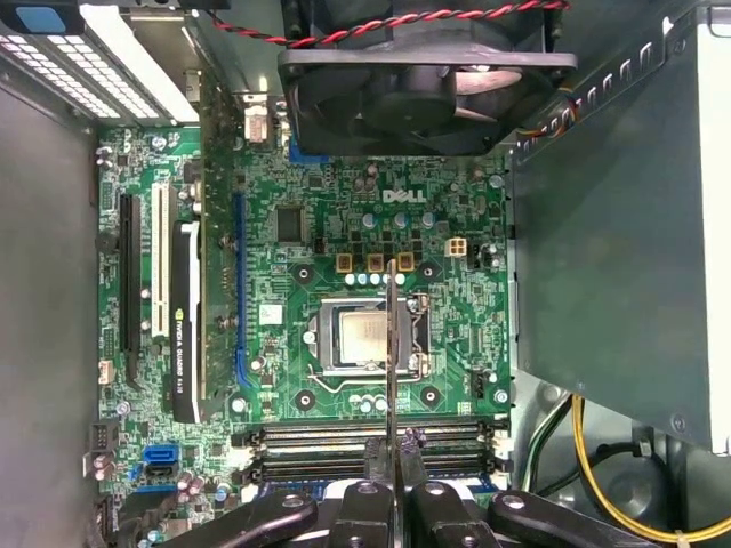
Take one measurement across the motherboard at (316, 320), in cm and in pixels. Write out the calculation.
Real size ~ 24.3 cm
Edge pixels: (99, 312), (506, 327)
Apparent size = sqrt((506 - 99)**2 + (327 - 312)**2) = 407 px
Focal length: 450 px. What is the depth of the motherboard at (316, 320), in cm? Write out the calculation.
Depth = focal length * real size / apparent size = 450 * 24.3 / 407 = 26.9 cm
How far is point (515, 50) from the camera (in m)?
0.142
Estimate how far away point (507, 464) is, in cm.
25.9
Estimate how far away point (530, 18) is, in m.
0.137
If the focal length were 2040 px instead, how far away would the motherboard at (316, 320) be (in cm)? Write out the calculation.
Depth = focal length * real size / apparent size = 2040 * 24.3 / 407 = 121.8 cm
